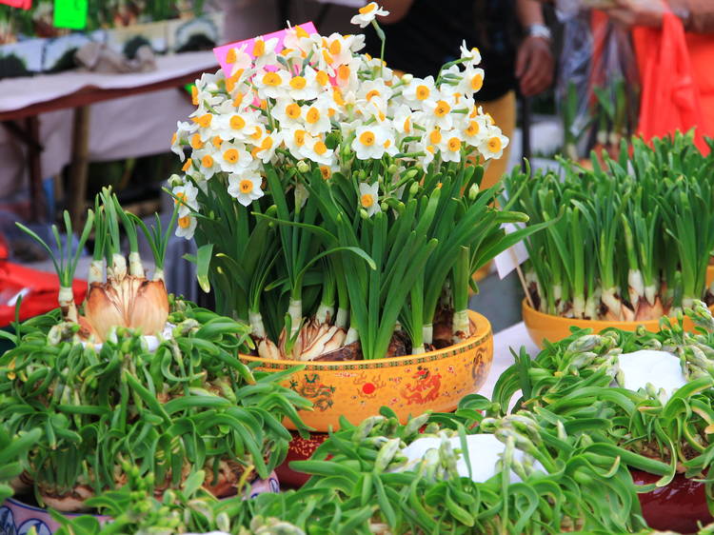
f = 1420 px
Does the wooden table leg at (79,166) measure less than 0.025 m from side to side? Reply YES or NO. -> NO.
I'm trying to tell which is farther from the camera, the decorative bowl rim at (389,362) or the wooden table leg at (79,166). -> The wooden table leg.
Estimate, in the real 3D scene, the distance from the wooden table leg at (79,166) to the decorative bowl rim at (389,362). I need it in metres. -> 2.3 m.
